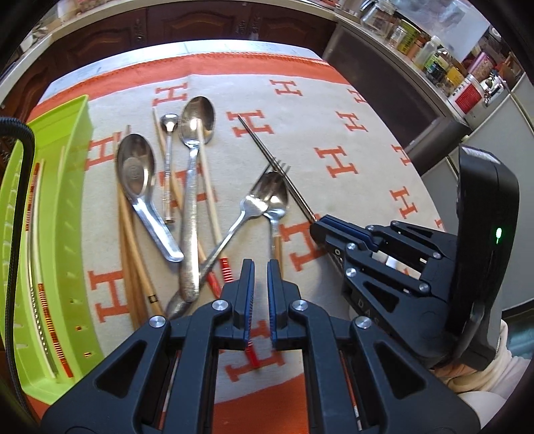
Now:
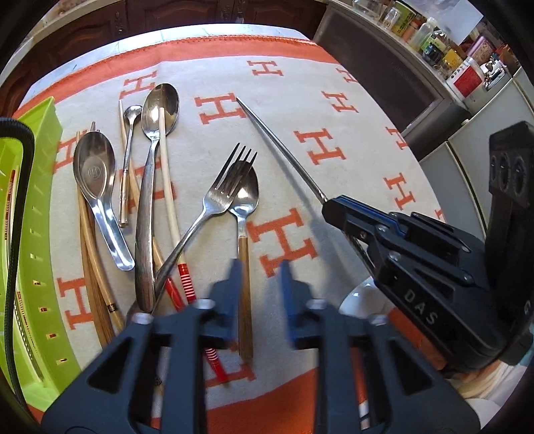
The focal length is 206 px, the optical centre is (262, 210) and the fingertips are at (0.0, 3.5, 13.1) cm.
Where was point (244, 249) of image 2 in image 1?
[278, 247]
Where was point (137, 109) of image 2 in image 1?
[173, 118]
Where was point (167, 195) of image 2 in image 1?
[209, 197]
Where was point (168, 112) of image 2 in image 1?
[205, 123]
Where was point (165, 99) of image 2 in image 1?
[203, 111]
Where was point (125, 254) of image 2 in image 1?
[173, 247]
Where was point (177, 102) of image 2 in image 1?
[213, 115]
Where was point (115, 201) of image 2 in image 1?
[157, 200]
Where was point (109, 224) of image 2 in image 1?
[155, 220]
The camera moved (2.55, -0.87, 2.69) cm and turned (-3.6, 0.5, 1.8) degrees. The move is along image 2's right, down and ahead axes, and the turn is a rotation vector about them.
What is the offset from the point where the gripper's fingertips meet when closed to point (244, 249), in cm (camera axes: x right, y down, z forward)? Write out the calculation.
In image 1: (278, 247)
Lens distortion: small
With the camera's turn undone = (278, 247) rotated by (3.6, -0.5, -1.8) degrees = (277, 233)
Parallax in x = 277 − 244 = 33 px
Pixels from centre = 277 − 262 = 15 px
Depth = (focal length × move right − pixels from centre × move ahead) / parallax = (206 × 2.55 − 15 × 2.69) / 33 = (525.3 − 40.35) / 33 = 484.95 / 33 = 14.7 cm
Right of the camera = (x − centre x) × depth / focal length = (244 − 262) × 14.7 / 206 = -1.3 cm
Down from the camera = (y − centre y) × depth / focal length = (249 − 210) × 14.7 / 206 = 2.8 cm
Offset = (right, down, depth) − fingertips = (-1.3, 2.8, 14.7) − (0.0, 3.5, 13.1) = (-1.3, -0.7, 1.6) cm
Between the fingers? no
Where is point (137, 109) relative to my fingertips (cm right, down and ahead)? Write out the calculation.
In image 1: (173, 118)
Lens distortion: too large to triangulate
Estimated depth ≈ 16.9 cm
Right of the camera ≈ -13.3 cm
Down from the camera ≈ -10.7 cm
Offset = (right, down, depth) − fingertips = (-13.3, -10.7, 16.9) − (0.0, 3.5, 13.1) = (-13.3, -14.2, 3.8) cm
Between the fingers? no
